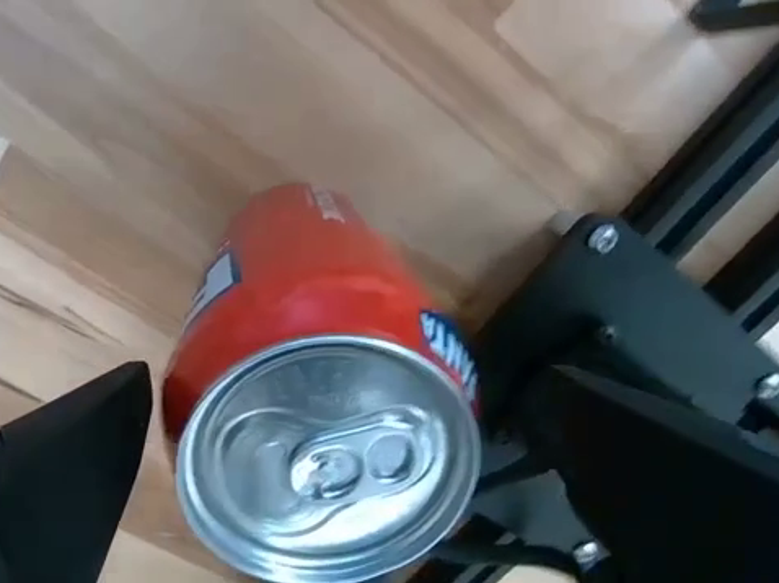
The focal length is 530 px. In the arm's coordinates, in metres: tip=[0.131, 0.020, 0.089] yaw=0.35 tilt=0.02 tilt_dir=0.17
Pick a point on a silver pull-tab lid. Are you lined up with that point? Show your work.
Silver pull-tab lid: at (326, 432)
Where the gripper would land: (363, 382)
Gap right in the image ~ -0.008 m
Gap up in the image ~ -0.004 m
Image right, in the arm's axes = (cos(yaw), sin(yaw)) = (cos(0.35), sin(0.35)) = (0.939, 0.343)
Image up, in the arm's axes = (-sin(yaw), cos(yaw)) = (-0.343, 0.939)
Move = gap right * image right + gap up * image up = -0.008 * (0.939, 0.343) + (-0.004) * (-0.343, 0.939) = (-0.006, -0.007) m
Goal = tip + move = (0.131, 0.020) + (-0.006, -0.007) = (0.125, 0.013) m
Distance to move = sqrt((-0.006)**2 + (-0.007)**2) = 0.009 m
Lined up (within 0.02 m)? 0.009 < 0.02, so yes
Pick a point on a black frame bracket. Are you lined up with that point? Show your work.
Black frame bracket: at (668, 352)
Where the gripper would land: (363, 382)
Gap right in the image ~ 0.132 m
Gap up in the image ~ -0.039 m (as if seen from straight overhead; perspective puts the point's pixel above the landing spot)
Image right, in the arm's axes = (cos(yaw), sin(yaw)) = (cos(0.35), sin(0.35)) = (0.939, 0.343)
Image up, in the arm's axes = (-sin(yaw), cos(yaw)) = (-0.343, 0.939)
Move = gap right * image right + gap up * image up = 0.132 * (0.939, 0.343) + (-0.039) * (-0.343, 0.939) = (0.137, 0.009) m
Goal = tip + move = (0.131, 0.020) + (0.137, 0.009) = (0.268, 0.029) m
Distance to move = sqrt(0.137**2 + 0.009**2) = 0.137 m
Lined up (within 0.02 m)? 0.137 >= 0.02, so no
